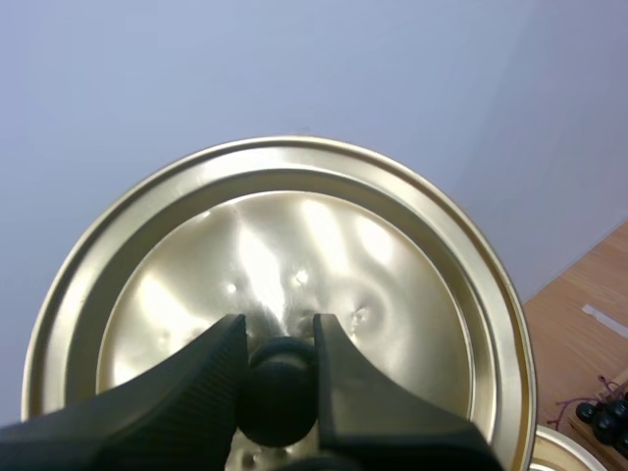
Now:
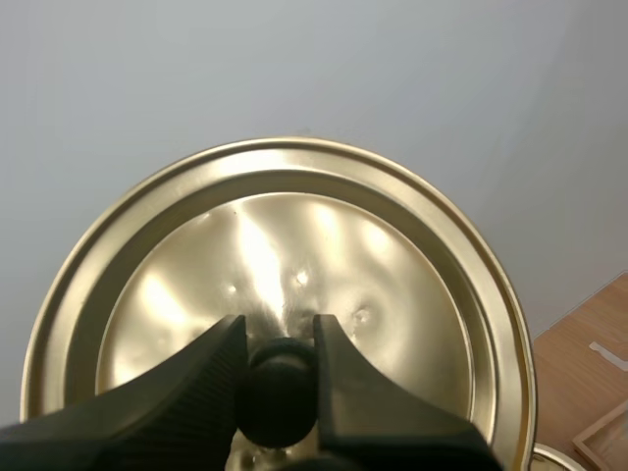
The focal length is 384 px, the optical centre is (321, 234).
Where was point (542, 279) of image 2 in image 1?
[533, 239]
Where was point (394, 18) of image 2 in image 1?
out of view
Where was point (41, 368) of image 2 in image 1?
moved
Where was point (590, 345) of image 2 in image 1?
[583, 309]
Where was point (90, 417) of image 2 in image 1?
on the gripper
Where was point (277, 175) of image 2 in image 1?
moved
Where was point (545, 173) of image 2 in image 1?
[541, 114]
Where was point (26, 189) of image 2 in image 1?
out of view
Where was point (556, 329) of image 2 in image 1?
[547, 292]
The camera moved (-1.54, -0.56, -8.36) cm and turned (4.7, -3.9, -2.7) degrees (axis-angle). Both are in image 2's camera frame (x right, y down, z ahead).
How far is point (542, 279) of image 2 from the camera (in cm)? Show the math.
Same point in image 1: (533, 239)
Lens distortion: small
Without the rotation = (533, 239) rotated by (-4.7, 3.9, 2.7) degrees = (569, 283)
Parallax in x = 569 − 542 = 27 px
Pixels from centre = 569 − 321 = 248 px
Depth = (focal length × move right − pixels from centre × move ahead) / parallax = (384 × (-1.54) − 248 × (-8.36)) / 27 = (-591.36 − (-2073.28)) / 27 = 1481.92 / 27 = 54.9 cm
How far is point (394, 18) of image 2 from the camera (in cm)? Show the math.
Same point in image 1: out of view, so can't triangulate
Depth ≈ 35.7 cm
